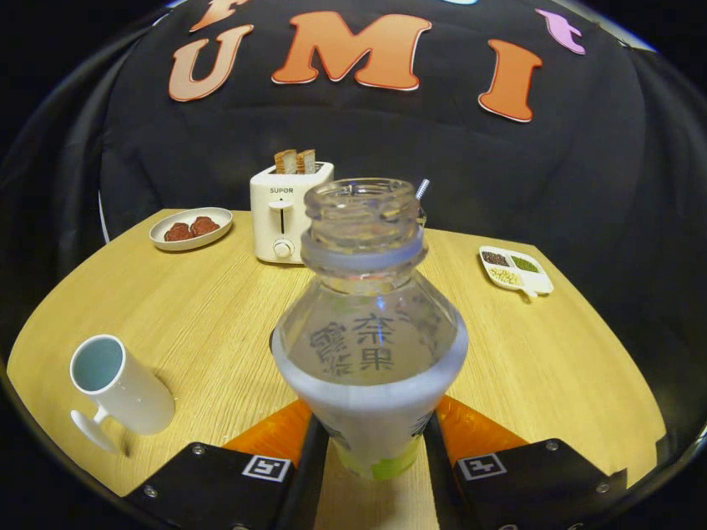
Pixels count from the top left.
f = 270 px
Estimate the distance between the camera and the table at pixel <210, 320>. A rough figure will do.
=> approx. 30 centimetres
Does pixel <305, 123> fall at a range of less than 30 centimetres from the camera?
=> no
Say the depth of pixel <343, 354>. A rough figure will do.
=> approx. 7 centimetres
